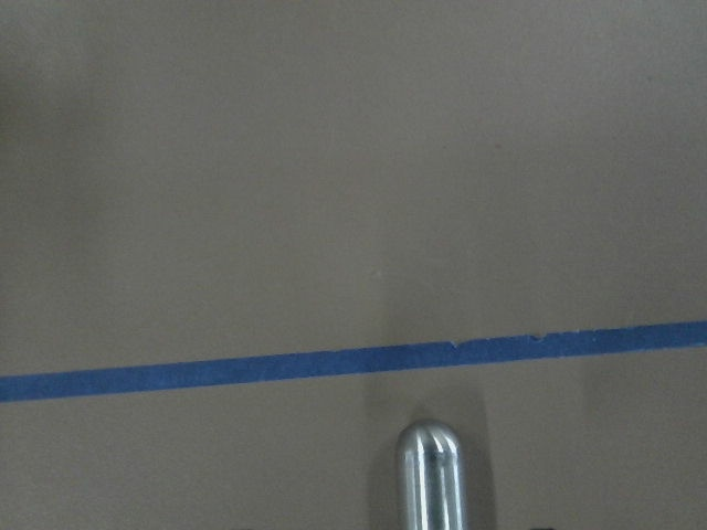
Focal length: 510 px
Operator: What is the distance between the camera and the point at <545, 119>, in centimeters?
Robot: about 20.6 cm
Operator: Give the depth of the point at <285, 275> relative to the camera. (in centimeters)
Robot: about 20.3 cm
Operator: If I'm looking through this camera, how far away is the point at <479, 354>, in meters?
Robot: about 0.201 m
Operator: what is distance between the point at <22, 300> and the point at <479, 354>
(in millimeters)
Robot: about 181 mm
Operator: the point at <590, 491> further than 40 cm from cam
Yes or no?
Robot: no
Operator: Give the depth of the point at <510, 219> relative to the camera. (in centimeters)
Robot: about 20.4 cm
